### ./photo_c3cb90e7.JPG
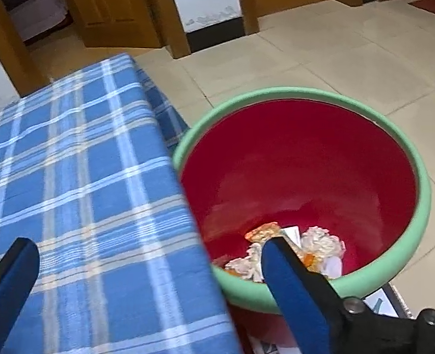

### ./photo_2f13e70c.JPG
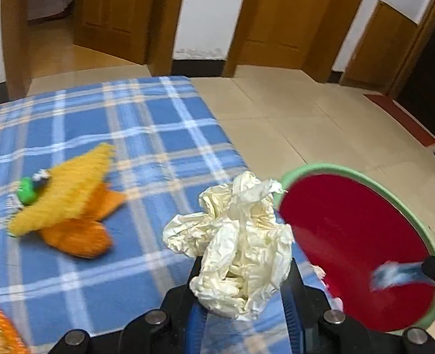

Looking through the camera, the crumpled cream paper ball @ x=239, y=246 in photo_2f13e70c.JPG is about 0.10 meters away.
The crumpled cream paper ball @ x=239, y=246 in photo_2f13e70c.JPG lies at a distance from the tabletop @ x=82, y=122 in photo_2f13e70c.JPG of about 0.27 meters.
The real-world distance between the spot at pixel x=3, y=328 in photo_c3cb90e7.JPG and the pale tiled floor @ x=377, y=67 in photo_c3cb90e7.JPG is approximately 1.58 meters.
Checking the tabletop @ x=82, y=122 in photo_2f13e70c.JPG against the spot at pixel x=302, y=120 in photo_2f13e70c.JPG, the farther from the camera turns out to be the spot at pixel x=302, y=120 in photo_2f13e70c.JPG.
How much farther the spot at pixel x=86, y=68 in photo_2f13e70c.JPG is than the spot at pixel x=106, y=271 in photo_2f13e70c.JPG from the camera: 1.40 meters.
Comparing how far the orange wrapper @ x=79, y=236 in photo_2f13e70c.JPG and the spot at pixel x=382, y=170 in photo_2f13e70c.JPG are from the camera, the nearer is the orange wrapper @ x=79, y=236 in photo_2f13e70c.JPG.
